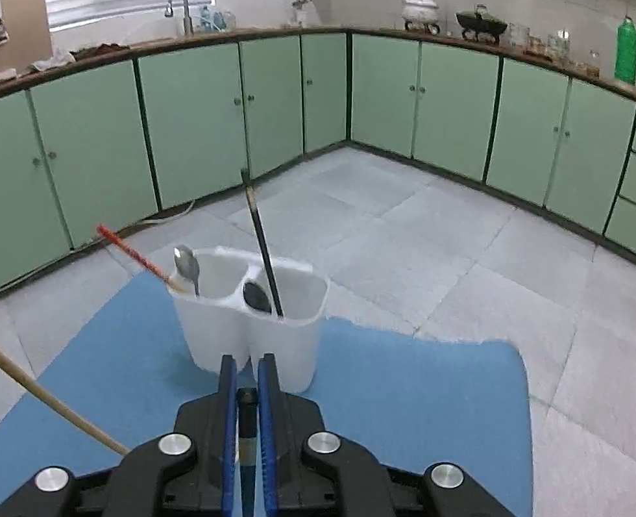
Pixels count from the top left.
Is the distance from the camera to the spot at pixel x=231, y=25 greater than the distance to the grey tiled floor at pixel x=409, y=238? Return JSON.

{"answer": true}

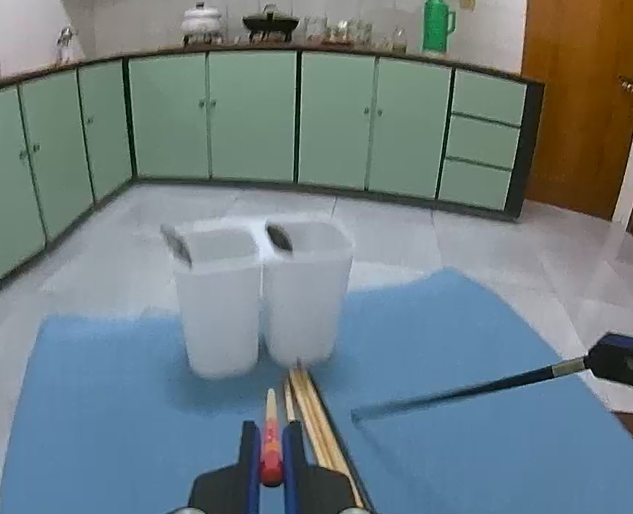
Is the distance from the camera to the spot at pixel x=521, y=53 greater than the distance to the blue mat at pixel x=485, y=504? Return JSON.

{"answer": true}

